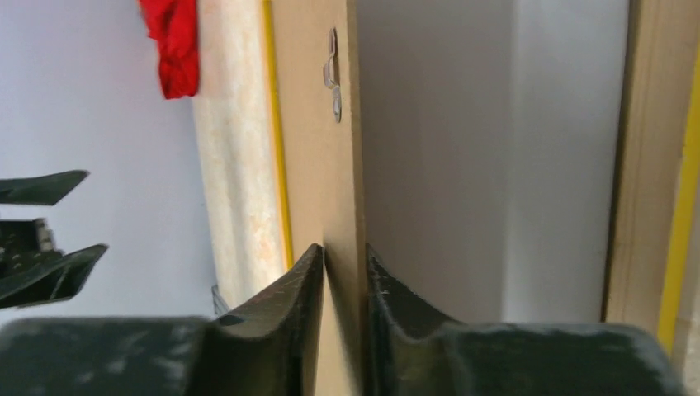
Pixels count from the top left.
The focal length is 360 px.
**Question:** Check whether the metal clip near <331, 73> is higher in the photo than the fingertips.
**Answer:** Yes.

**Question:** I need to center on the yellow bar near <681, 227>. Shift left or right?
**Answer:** The answer is right.

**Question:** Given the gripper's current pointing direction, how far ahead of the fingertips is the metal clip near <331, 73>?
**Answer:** Roughly 2 cm.

